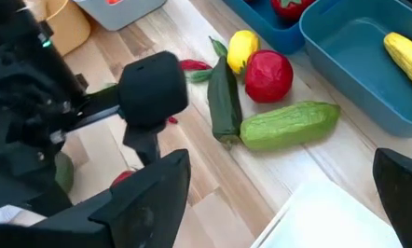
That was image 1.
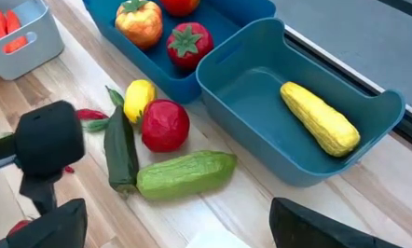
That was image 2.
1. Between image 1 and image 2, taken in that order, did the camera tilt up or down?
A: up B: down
A
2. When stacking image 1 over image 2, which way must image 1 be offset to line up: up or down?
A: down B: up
A
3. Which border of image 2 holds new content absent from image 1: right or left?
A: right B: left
A
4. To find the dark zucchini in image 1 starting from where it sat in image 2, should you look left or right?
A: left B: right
B
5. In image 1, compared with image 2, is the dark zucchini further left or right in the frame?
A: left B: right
B
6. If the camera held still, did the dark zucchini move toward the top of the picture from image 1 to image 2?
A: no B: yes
A
